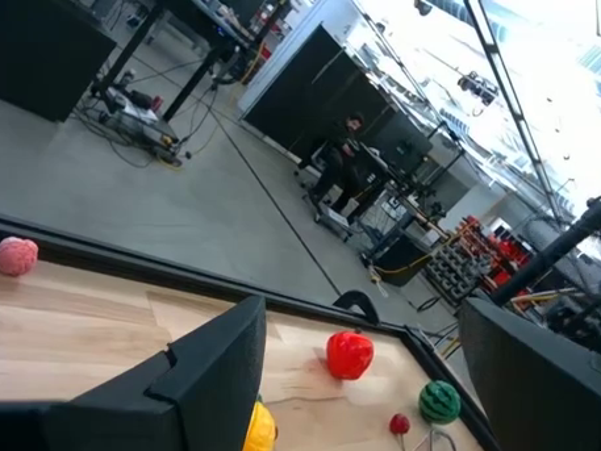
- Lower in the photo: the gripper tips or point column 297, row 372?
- point column 297, row 372
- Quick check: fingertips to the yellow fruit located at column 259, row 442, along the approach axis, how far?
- 12.3 centimetres
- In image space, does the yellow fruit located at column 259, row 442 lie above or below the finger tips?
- below
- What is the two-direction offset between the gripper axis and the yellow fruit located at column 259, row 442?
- left 5.5 centimetres, down 16.7 centimetres
